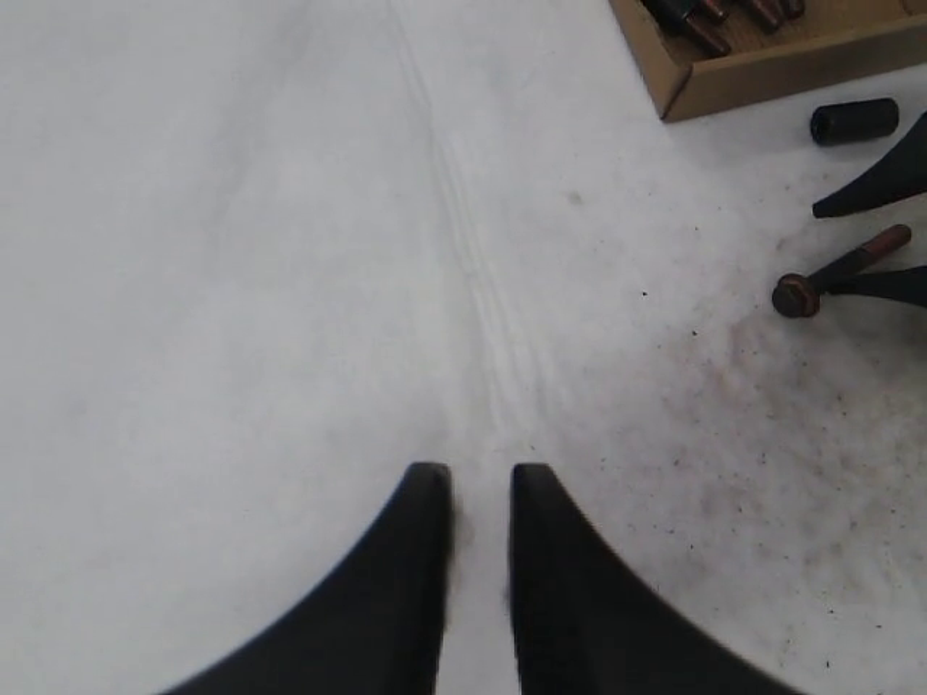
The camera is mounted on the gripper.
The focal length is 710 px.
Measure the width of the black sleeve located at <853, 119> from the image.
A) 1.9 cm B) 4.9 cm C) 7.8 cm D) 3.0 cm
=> A)
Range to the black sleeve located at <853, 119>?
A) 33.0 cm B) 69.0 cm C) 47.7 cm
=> A)
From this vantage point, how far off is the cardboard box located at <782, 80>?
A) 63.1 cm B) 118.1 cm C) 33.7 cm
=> C)
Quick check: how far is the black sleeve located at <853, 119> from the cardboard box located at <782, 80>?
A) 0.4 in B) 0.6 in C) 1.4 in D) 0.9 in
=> C)
